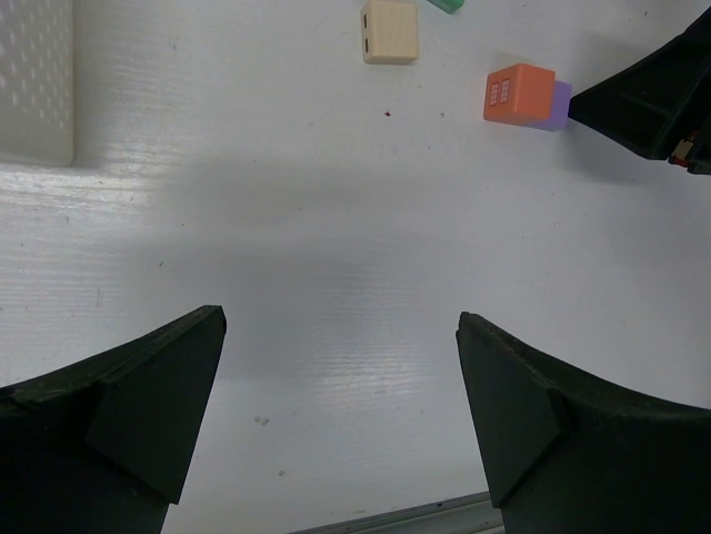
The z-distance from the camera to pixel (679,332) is 40.6 cm.
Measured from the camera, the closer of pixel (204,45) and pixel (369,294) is pixel (204,45).
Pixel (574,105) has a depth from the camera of 29.3 cm.
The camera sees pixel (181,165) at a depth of 22.8 cm.
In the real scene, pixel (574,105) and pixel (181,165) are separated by 25.5 cm, point to point.
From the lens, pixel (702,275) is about 40.4 cm away.
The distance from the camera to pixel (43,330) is 21.7 cm.
